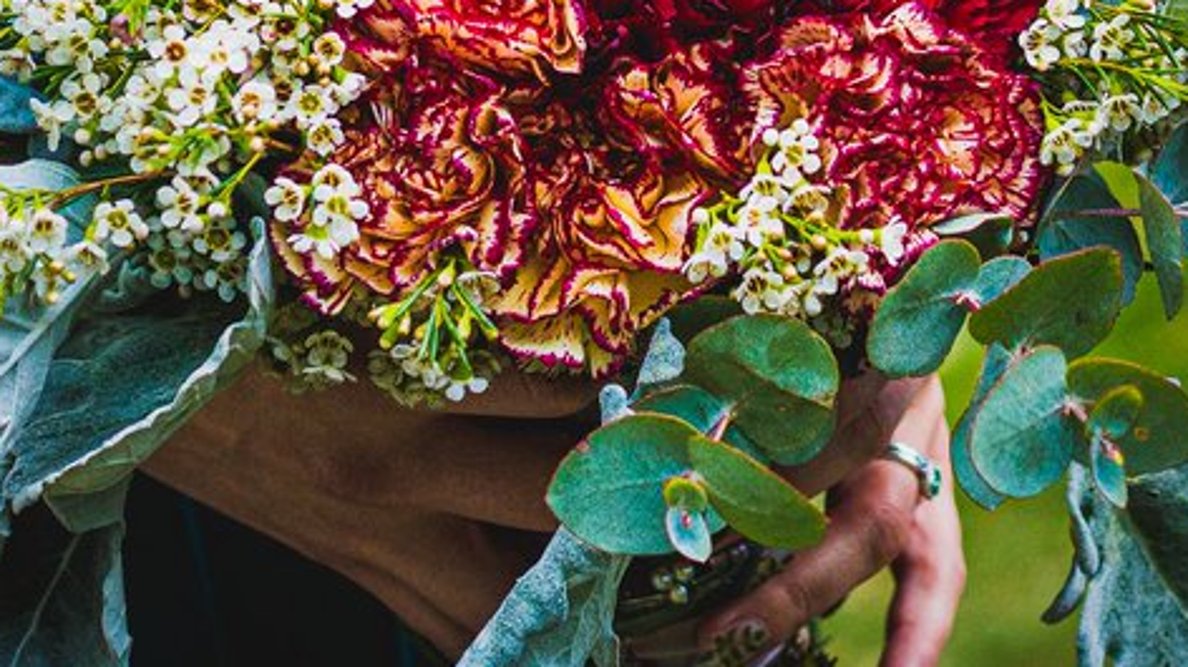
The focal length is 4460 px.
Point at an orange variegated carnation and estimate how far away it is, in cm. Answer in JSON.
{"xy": [514, 210], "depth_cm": 85.7}
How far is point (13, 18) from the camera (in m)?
0.88
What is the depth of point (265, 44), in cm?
86.0
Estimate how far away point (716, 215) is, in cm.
85.7
